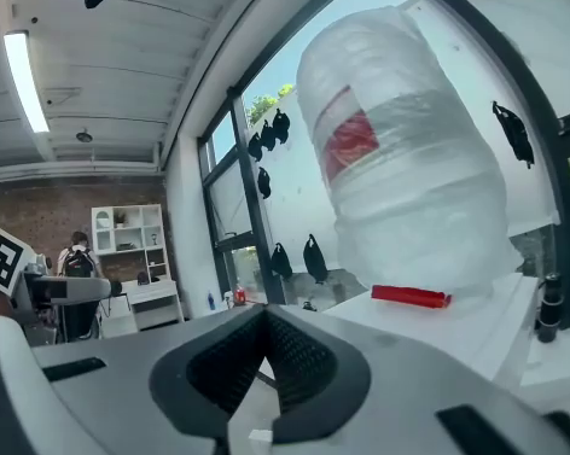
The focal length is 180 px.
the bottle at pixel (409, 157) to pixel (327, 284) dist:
1.09 m
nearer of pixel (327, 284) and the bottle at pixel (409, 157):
The bottle at pixel (409, 157)
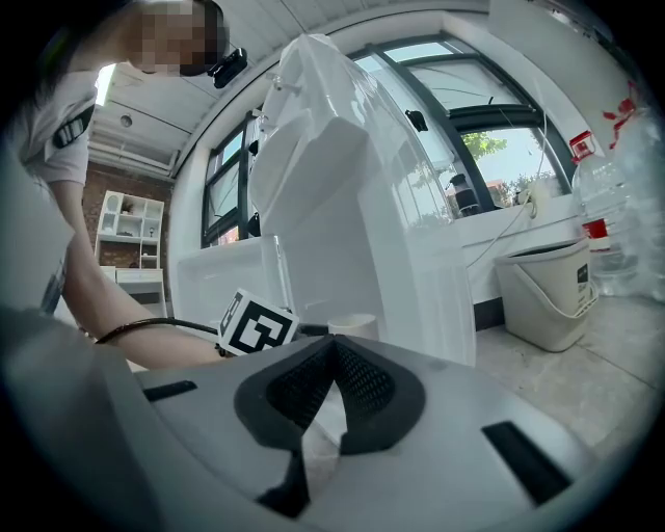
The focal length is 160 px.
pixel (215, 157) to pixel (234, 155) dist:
0.90 m
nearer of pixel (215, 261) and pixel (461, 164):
Pixel (215, 261)
